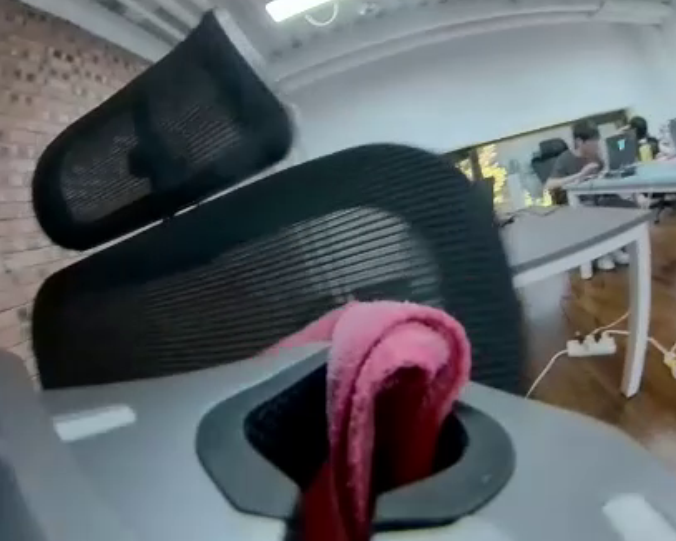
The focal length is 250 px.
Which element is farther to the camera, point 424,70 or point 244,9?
point 424,70

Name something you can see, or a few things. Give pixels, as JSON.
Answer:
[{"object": "folded red cloth", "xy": [384, 400]}]

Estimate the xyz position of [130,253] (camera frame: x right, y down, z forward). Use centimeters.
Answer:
(-19.6, -0.9, 20.4)

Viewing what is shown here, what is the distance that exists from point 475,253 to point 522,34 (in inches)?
140.61

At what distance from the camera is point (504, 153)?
2.304 m

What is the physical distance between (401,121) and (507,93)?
1.304 metres

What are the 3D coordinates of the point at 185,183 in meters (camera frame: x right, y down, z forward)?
(-0.142, -0.075, 0.204)

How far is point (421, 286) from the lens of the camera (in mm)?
130

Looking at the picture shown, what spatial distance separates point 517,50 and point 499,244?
343.5 centimetres

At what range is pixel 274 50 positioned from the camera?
78.40 inches

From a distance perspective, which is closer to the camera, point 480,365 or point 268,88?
point 480,365

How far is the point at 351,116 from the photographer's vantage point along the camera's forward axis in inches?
91.22

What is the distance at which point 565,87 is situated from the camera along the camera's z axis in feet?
5.702

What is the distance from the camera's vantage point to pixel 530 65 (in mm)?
1741

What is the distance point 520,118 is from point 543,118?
32.1 cm

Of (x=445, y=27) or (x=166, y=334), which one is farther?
(x=445, y=27)

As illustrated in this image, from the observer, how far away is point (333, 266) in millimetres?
149

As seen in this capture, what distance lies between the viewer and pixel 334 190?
14.5cm
